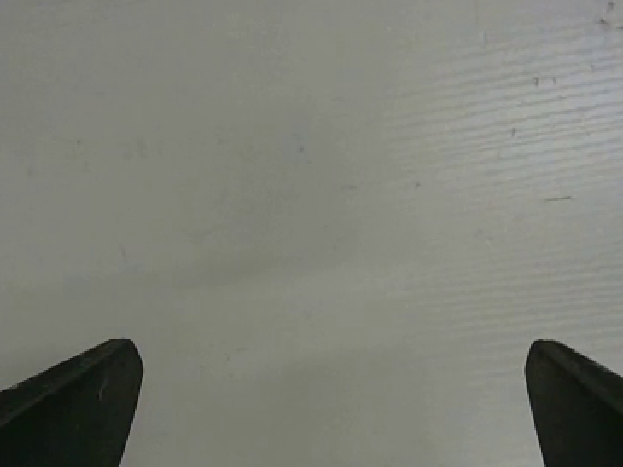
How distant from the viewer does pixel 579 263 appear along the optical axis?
0.789 ft

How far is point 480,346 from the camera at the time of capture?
0.244 m

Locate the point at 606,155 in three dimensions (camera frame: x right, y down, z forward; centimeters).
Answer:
(10.8, -2.8, 23.9)

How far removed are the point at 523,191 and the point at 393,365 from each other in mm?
80

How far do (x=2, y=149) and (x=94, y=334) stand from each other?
0.252 feet

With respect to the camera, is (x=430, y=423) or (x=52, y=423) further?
(x=430, y=423)

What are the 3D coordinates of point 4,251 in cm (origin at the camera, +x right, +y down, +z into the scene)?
(-11.5, 0.7, 25.6)

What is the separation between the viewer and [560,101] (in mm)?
240

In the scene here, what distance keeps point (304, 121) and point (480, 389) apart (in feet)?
0.391

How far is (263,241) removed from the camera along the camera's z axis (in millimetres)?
249

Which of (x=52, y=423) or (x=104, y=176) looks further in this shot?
(x=104, y=176)

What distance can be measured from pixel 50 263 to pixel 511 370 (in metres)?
0.178

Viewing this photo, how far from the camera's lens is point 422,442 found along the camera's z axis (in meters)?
0.246

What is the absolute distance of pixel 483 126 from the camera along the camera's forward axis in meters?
0.242

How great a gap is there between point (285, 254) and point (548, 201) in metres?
0.099

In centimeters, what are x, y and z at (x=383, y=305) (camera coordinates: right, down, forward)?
(2.7, 2.7, 24.6)

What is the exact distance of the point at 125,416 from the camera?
0.471 feet

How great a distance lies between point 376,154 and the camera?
24.5 cm

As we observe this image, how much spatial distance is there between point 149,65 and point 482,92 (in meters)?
0.121

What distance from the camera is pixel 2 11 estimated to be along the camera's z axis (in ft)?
0.833

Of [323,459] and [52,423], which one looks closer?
[52,423]
